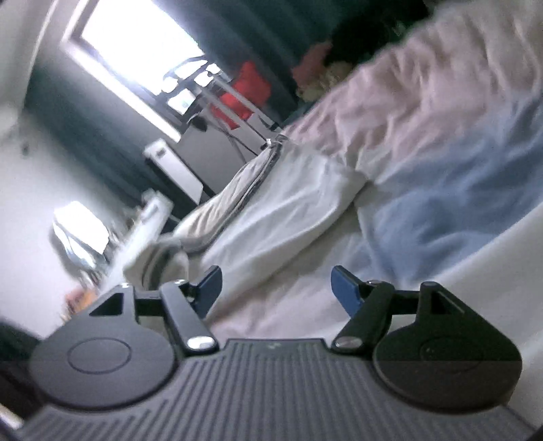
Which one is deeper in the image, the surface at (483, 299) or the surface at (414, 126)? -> surface at (414, 126)
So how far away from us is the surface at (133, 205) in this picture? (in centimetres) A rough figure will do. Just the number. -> 185
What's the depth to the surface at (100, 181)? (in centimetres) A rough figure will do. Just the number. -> 170
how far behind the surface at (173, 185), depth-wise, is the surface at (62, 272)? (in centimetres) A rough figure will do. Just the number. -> 20
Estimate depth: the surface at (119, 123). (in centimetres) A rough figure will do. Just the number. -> 147
